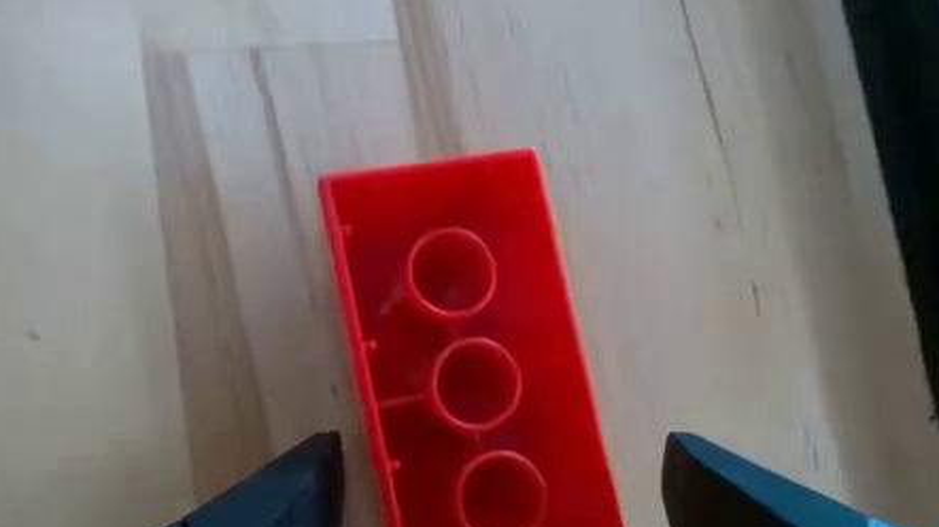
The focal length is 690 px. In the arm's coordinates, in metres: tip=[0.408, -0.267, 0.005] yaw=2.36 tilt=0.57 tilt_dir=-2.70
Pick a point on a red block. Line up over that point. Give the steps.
Red block: at (479, 394)
Going straight down, the gripper lands at: (511, 462)
Error right in the image ≈ -0.009 m
Error up in the image ≈ 0.009 m
Image right, in the arm's axes = (cos(yaw), sin(yaw)) = (cos(2.36), sin(2.36)) = (-0.710, 0.704)
Image up, in the arm's axes = (-sin(yaw), cos(yaw)) = (-0.704, -0.710)
Move = error right · image right + error up · image up = -0.009 · (-0.710, 0.704) + 0.009 · (-0.704, -0.710) = (0.000, -0.013) m
Goal = tip + move = (0.408, -0.267) + (0.000, -0.013) = (0.408, -0.280) m
Distance to move = √(0.000² + (-0.013)²) = 0.013 m
Lined up to begin with (within 0.02 m)? 0.013 < 0.02, so yes
